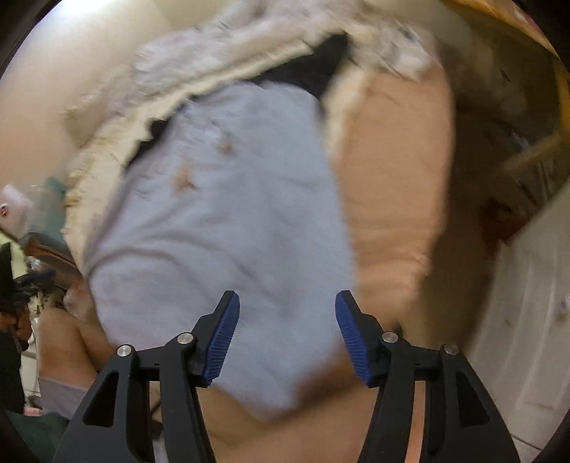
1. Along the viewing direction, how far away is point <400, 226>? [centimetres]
19.3
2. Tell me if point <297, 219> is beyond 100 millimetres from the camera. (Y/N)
Y
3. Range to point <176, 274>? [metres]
0.239
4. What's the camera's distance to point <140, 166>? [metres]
0.402
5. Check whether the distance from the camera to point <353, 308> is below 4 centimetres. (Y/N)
N
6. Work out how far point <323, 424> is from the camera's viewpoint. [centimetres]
12.9
